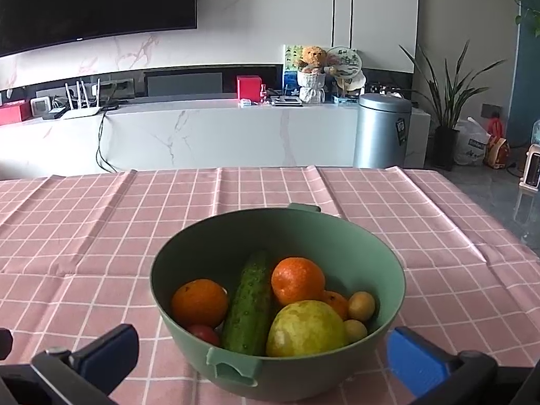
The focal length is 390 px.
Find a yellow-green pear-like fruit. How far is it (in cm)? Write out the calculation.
Position in the image: (306, 330)
Endpoints: (268, 334), (344, 322)
Apparent size = sqrt((344 - 268)^2 + (334 - 322)^2) = 77 px
True size: about 5.6 cm
Depth = focal length * true size / apparent size = 390 * 5.6 / 77 = 28.4 cm
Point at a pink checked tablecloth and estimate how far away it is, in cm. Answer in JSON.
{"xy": [64, 249], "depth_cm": 45.6}
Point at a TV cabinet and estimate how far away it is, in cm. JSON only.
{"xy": [218, 135], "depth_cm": 180.7}
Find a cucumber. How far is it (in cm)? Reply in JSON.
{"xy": [248, 309], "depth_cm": 29.9}
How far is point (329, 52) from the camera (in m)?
1.855
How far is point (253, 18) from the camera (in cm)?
176.2
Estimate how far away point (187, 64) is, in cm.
185.8
